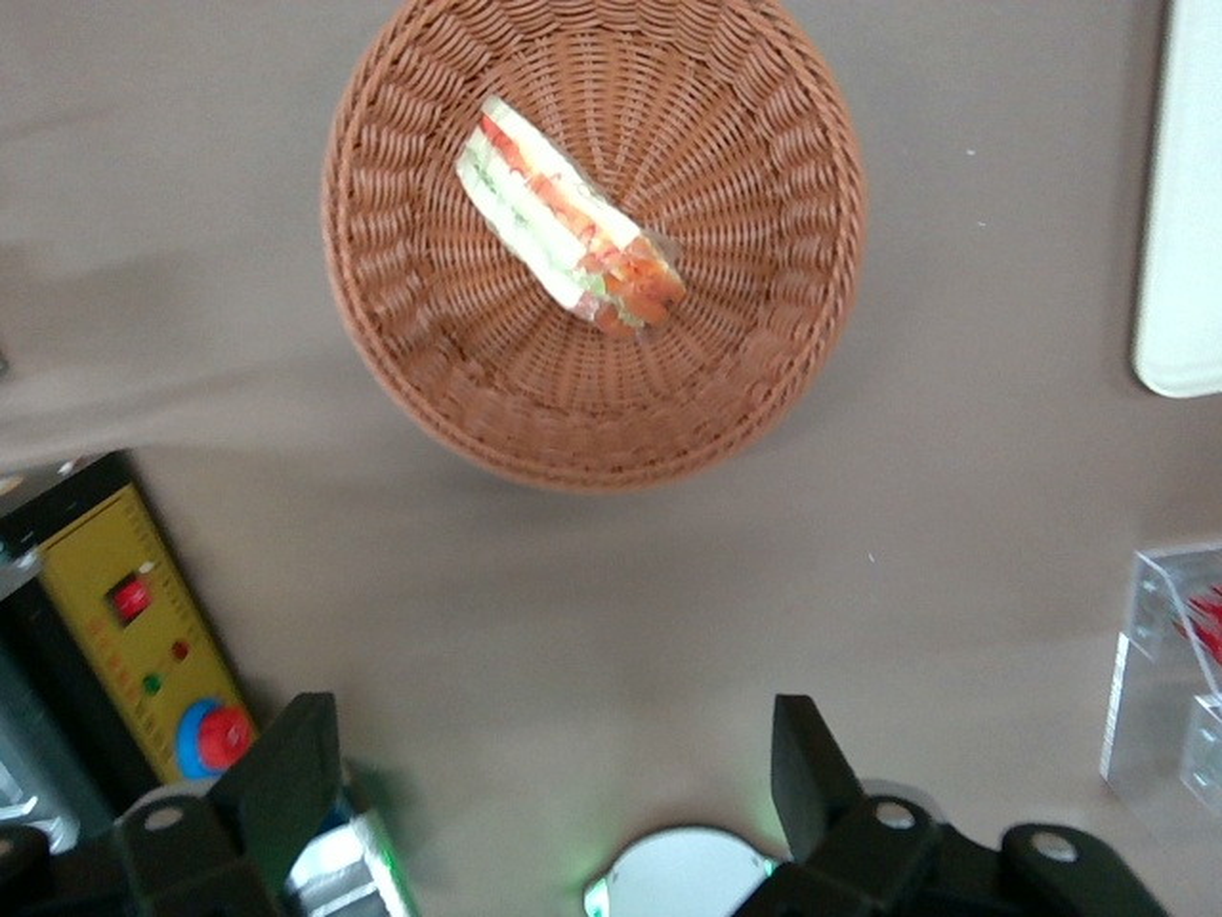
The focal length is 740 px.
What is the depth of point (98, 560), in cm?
45.6
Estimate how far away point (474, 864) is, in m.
0.661
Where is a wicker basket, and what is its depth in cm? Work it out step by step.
Location: (697, 106)
Edges: (327, 245), (860, 245)
Size in pixels = 860 - 327 = 533 px
Physical size ≈ 29.0 cm
Depth = focal length * physical size / size in pixels = 740 * 29.0 / 533 = 40.3 cm
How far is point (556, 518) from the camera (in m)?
0.528
